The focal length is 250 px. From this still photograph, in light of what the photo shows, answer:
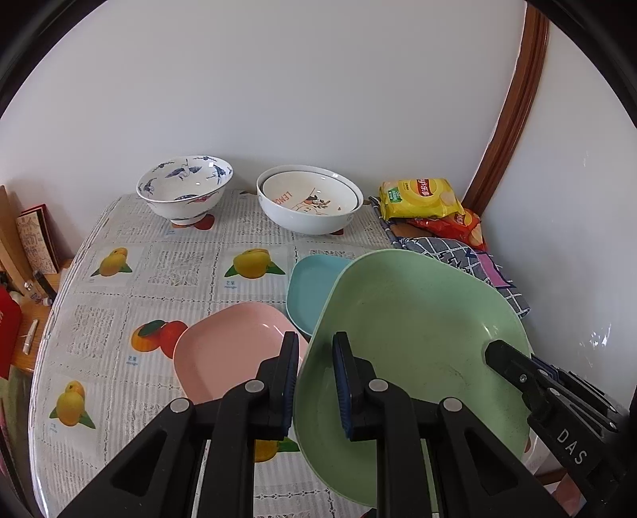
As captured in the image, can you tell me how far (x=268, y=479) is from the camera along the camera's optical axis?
17.8 cm

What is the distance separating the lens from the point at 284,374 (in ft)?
0.284

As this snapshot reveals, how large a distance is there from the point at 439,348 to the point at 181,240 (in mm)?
397

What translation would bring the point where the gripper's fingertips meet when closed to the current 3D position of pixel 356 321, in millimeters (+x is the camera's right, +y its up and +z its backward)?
(24, 9, -8)

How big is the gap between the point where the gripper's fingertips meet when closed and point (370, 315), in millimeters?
38

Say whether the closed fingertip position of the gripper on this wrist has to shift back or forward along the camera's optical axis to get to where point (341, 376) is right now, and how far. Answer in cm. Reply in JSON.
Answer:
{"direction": "back", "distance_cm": 4.3}

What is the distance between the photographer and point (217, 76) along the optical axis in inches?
12.58

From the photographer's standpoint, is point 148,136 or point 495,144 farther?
point 495,144

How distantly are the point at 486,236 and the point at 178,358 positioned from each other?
2.631 feet

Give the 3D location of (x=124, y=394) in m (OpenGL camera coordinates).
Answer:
(-0.219, -0.134, -0.193)

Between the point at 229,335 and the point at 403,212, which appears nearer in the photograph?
the point at 229,335

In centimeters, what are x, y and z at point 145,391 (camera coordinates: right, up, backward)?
(-19.1, -12.9, -20.6)

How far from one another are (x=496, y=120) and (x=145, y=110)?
875 millimetres

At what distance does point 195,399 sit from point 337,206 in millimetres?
414

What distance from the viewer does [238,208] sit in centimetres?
45.5

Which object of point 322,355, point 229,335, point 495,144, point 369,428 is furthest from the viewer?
point 495,144

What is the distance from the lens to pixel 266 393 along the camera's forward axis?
76 millimetres

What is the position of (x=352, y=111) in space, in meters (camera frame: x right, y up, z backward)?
(0.080, 0.351, -0.428)

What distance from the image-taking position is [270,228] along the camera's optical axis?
1.401ft

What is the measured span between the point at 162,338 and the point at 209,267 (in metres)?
0.128

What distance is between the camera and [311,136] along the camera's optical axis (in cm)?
45.8

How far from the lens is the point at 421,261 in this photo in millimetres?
148

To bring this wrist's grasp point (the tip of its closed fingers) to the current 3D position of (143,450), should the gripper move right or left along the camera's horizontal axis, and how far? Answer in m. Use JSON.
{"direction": "left", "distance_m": 0.049}

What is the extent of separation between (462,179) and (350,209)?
438mm

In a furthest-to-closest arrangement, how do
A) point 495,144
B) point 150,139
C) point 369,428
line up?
point 495,144, point 150,139, point 369,428

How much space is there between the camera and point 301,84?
0.369 meters

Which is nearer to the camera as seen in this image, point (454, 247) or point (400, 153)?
point (454, 247)
